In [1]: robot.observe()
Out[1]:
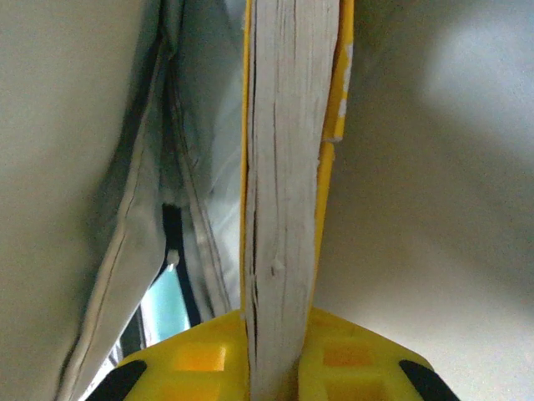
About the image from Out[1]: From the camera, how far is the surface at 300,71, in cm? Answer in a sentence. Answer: The camera is 6.2 centimetres from the surface at 300,71.
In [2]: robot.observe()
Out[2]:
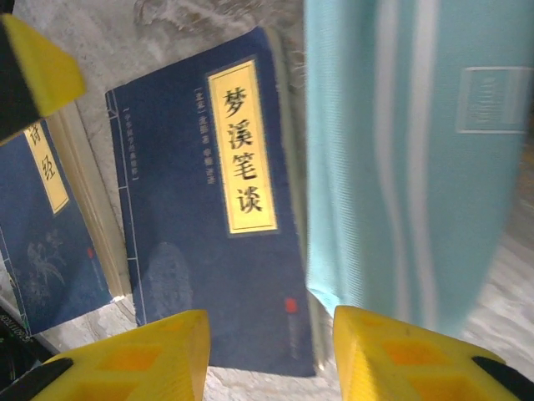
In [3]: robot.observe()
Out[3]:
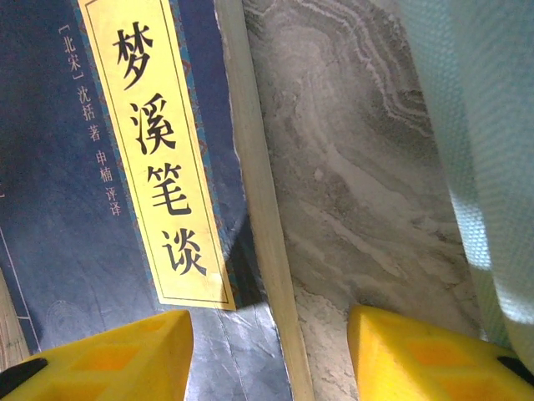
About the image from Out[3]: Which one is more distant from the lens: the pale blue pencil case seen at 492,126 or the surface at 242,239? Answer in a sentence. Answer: That would be the surface at 242,239.
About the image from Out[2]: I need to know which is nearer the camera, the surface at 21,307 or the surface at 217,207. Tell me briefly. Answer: Going with the surface at 217,207.
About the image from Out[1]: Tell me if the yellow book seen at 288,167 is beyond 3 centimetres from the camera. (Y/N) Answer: Y
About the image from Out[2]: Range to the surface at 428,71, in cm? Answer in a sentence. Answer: It's about 11.9 centimetres away.
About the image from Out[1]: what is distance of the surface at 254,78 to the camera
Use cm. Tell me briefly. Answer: Somewhere near 6.0 centimetres.
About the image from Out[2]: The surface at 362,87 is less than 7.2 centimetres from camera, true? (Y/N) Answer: N
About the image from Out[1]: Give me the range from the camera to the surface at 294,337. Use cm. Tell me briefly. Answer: Estimated at 6.5 centimetres.
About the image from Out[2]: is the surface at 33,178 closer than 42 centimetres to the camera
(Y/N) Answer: Y
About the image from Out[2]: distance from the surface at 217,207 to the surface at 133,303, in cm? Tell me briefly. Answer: Roughly 10.4 centimetres in a straight line.
